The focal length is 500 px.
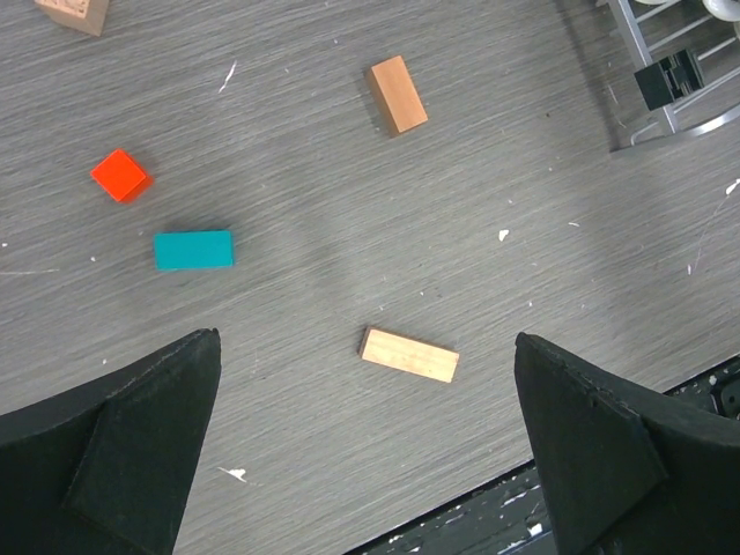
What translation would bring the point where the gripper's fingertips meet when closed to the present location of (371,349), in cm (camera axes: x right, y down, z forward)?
(0.3, 3.6, 22.8)

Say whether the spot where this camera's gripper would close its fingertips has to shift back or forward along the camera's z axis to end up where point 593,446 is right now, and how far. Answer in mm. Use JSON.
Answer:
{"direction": "back", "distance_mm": 54}

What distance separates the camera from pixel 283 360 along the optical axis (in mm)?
379

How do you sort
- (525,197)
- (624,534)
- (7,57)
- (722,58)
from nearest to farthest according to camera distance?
1. (624,534)
2. (7,57)
3. (525,197)
4. (722,58)

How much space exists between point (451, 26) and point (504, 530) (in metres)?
0.417

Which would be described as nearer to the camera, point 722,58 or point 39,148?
point 39,148

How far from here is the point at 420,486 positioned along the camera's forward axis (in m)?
0.408

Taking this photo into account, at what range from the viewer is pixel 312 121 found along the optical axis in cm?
37.1

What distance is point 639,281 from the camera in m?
0.435

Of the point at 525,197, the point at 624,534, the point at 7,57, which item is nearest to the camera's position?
the point at 624,534

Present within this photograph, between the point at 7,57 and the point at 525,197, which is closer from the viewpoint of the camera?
the point at 7,57

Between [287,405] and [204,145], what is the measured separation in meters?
0.201

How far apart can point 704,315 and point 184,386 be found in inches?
18.99

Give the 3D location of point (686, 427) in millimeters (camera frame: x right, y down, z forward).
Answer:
(48, 23, 75)

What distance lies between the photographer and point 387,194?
0.386 meters

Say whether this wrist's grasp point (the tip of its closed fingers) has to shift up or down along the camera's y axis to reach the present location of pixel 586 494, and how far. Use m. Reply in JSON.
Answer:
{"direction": "down", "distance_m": 0.024}

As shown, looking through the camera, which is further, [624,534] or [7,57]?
[7,57]

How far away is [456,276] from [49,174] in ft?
0.991

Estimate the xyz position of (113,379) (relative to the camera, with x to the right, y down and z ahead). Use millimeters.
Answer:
(-53, 21, 103)

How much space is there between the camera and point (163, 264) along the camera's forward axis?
335 millimetres

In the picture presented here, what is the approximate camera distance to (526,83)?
1.317 ft

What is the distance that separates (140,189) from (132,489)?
28.7 centimetres

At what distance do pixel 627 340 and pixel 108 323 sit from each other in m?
0.421

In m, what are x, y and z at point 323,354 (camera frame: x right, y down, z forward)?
(-0.036, 0.059, 0.385)

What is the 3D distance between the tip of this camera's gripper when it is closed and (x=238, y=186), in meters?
0.249

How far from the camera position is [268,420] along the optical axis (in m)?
0.380

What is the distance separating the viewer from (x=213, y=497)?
376 mm
